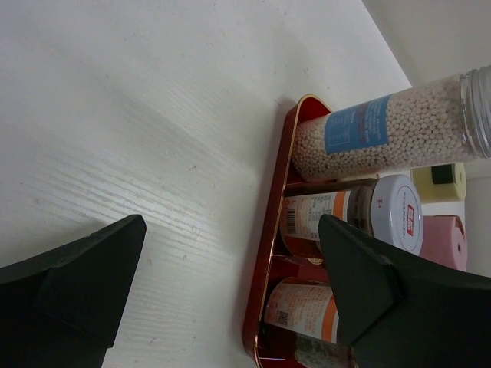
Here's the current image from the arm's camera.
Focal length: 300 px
> What's the sideways correction so the jaws line up with the red tray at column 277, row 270? I need it in mm. No need to be exact. Number only. Positive means right.
36
> Give the along-axis distance from the fingertip plane to the red tray. I need it in mm. No need to be exact. Number only.
25
